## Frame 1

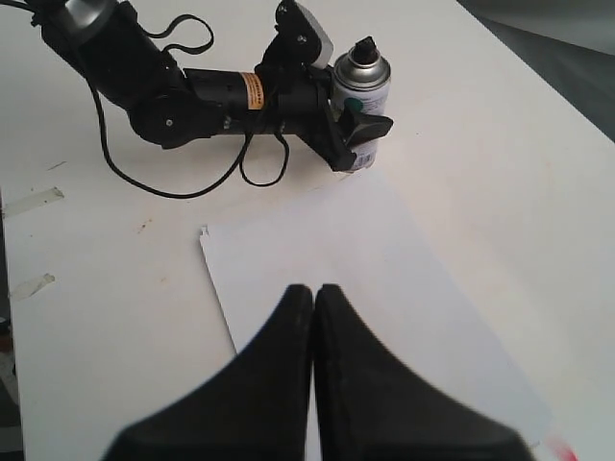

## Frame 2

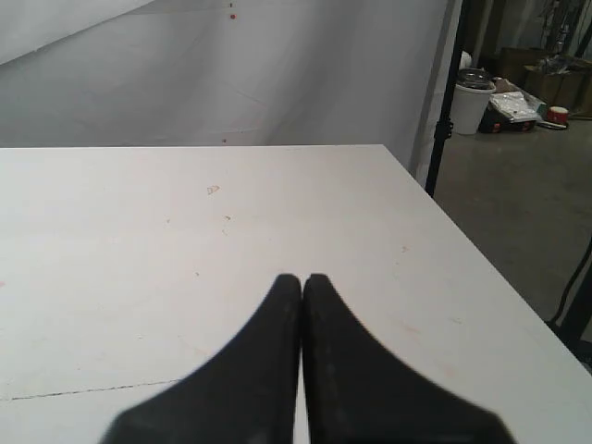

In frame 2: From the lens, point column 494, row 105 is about 248 centimeters away.
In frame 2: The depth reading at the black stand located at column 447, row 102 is 97 centimeters.
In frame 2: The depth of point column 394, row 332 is 37 centimeters.
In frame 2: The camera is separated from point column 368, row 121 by 98 centimeters.
